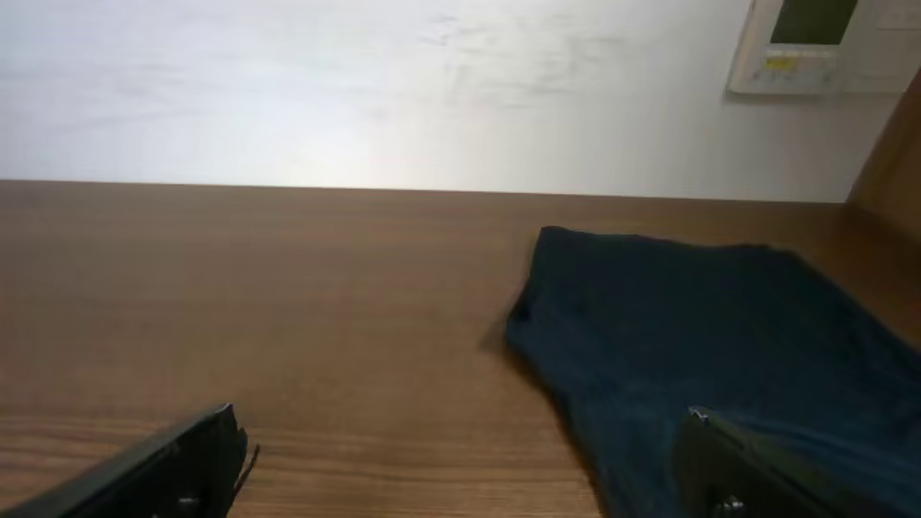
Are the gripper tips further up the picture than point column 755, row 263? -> no
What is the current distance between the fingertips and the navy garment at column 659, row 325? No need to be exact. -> 329mm
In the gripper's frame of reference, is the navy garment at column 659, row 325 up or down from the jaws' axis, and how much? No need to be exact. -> 136mm down
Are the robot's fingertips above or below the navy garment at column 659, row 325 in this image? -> below
